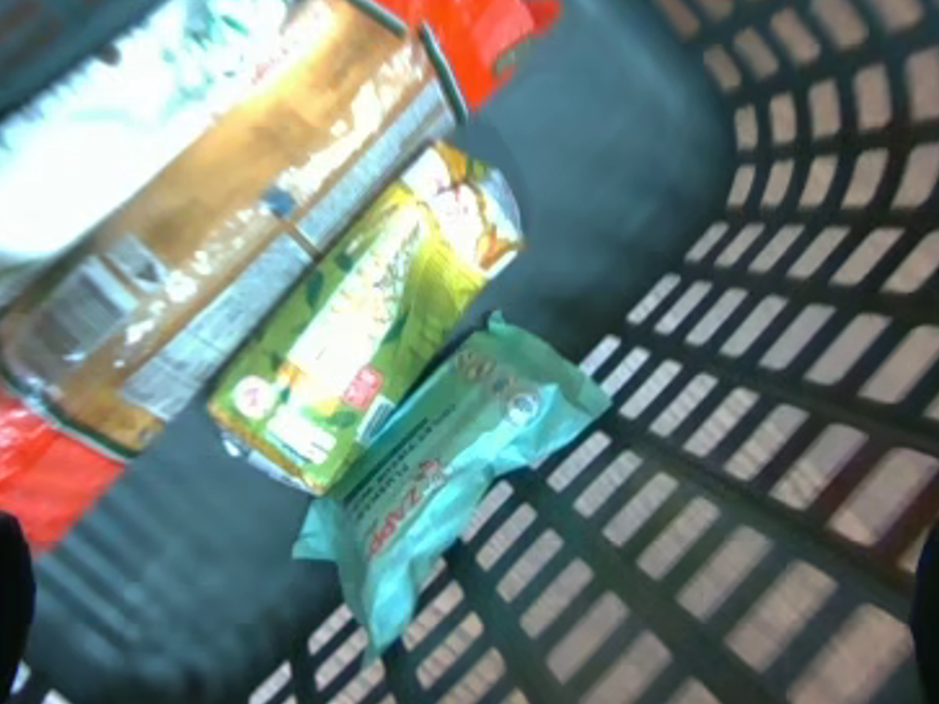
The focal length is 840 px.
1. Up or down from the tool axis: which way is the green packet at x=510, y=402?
Down
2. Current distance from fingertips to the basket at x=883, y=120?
0.262 m
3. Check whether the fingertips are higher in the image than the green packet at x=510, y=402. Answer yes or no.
No
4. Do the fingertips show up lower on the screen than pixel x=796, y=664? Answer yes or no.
No
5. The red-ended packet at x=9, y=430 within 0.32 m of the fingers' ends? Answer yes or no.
Yes
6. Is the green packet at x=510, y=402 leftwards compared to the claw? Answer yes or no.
No
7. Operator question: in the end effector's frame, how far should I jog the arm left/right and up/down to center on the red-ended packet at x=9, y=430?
0.152 m to the left; 0.103 m down
